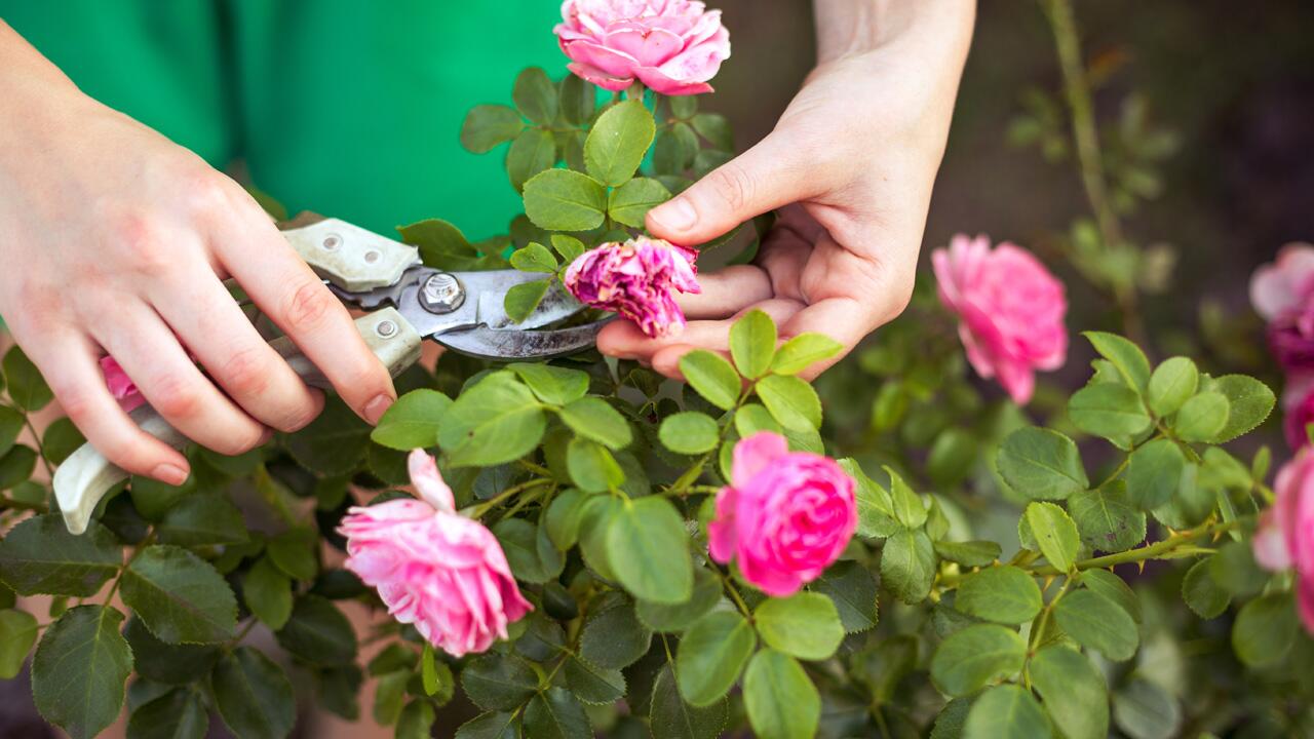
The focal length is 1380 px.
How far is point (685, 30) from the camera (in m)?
0.468
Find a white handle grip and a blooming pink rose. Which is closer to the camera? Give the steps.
White handle grip: pixel (104, 473), depth ≈ 44.4 cm
Blooming pink rose: pixel (435, 566), depth ≈ 39.0 cm
Comparison: 39.0 < 44.4
Closer: blooming pink rose
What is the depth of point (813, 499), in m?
0.388
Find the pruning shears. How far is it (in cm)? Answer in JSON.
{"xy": [385, 328], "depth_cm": 47.6}
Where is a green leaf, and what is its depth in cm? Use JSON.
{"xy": [179, 595], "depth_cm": 46.7}
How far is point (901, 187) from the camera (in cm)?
51.8
